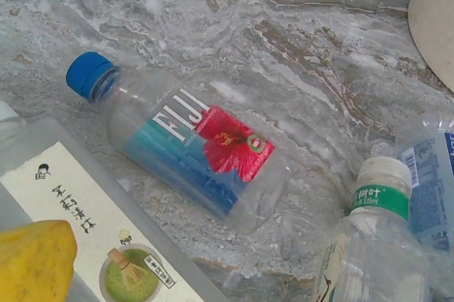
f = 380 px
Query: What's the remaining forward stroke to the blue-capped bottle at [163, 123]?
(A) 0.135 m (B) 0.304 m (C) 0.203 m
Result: A
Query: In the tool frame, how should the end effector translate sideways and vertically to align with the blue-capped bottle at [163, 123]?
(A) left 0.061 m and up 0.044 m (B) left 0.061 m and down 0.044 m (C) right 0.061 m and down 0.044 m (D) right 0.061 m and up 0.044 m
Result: B
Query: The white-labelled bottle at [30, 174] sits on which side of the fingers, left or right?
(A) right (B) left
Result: B
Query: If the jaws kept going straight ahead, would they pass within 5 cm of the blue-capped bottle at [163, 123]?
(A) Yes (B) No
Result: B
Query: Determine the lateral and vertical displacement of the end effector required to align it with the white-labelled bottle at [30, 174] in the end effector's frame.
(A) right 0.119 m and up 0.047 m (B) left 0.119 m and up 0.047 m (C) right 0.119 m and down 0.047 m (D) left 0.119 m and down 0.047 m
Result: D
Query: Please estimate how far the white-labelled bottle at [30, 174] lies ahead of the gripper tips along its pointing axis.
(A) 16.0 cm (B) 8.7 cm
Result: B
